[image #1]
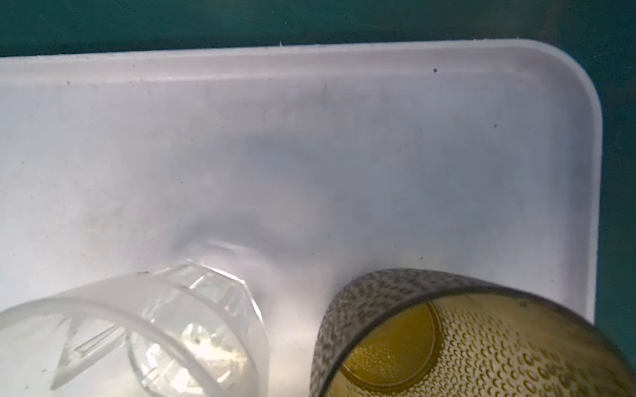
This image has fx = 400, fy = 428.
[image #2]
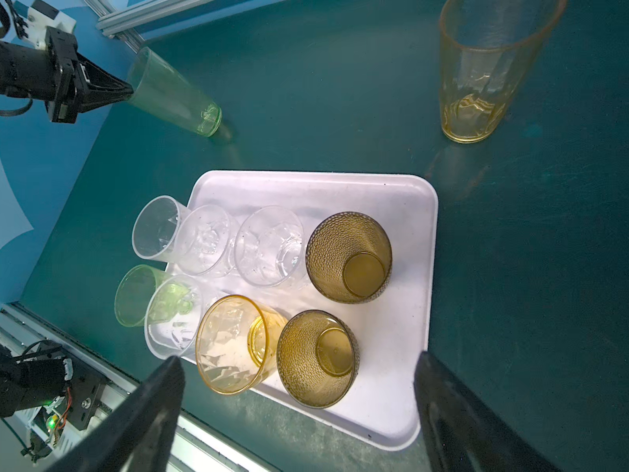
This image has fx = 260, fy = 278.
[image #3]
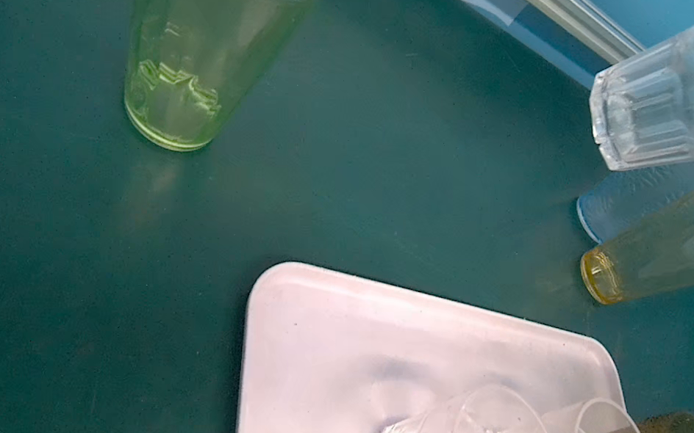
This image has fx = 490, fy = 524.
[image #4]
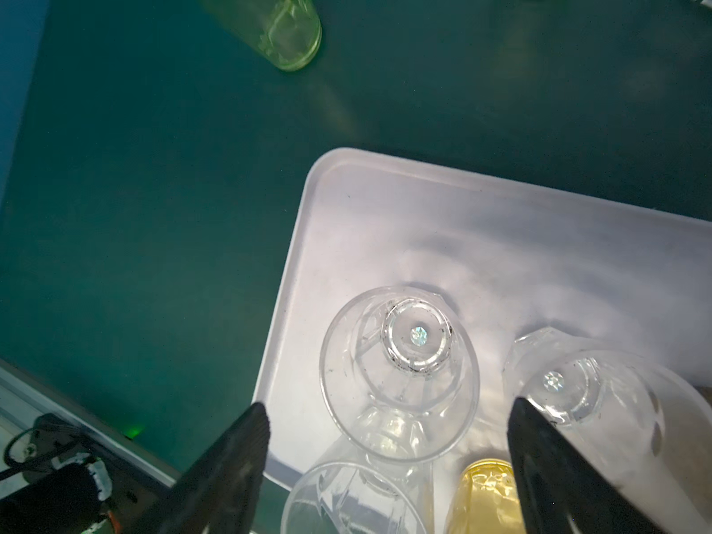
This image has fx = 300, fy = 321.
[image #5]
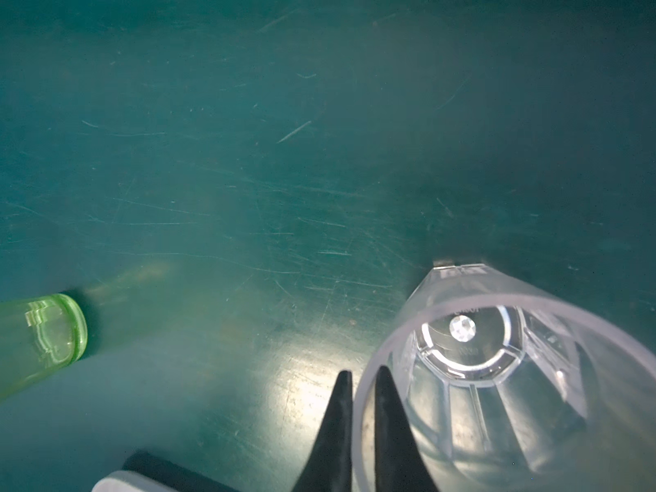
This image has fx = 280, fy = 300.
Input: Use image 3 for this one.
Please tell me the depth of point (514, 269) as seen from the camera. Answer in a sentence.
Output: That's 451 millimetres.
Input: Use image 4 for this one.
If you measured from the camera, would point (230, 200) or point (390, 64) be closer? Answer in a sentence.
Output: Point (390, 64) is closest.
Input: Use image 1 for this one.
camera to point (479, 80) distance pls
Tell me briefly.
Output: About 203 millimetres.
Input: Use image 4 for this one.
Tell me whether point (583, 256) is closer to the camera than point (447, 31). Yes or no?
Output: yes
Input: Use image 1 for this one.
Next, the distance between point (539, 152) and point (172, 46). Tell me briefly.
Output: About 178 millimetres apart.
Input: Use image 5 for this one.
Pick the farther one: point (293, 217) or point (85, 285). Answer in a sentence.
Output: Point (85, 285) is the more distant one.
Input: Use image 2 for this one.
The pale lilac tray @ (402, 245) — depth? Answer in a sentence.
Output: The pale lilac tray @ (402, 245) sits about 323 millimetres away.
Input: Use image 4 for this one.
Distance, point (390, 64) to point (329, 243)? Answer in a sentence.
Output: I get 155 millimetres.
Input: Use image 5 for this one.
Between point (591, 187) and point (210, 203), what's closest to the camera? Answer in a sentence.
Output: Point (591, 187) is the nearer one.
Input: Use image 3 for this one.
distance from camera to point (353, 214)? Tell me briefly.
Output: Approximately 374 millimetres.
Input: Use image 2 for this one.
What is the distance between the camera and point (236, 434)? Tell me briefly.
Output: Somewhere near 321 millimetres.
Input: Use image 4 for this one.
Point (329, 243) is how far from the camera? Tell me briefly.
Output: Around 267 millimetres.
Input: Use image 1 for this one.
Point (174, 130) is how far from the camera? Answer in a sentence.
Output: Its depth is about 189 millimetres.
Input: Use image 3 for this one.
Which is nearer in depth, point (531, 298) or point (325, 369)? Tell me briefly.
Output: Going with point (325, 369).
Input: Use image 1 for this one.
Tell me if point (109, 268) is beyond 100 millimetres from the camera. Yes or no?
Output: yes
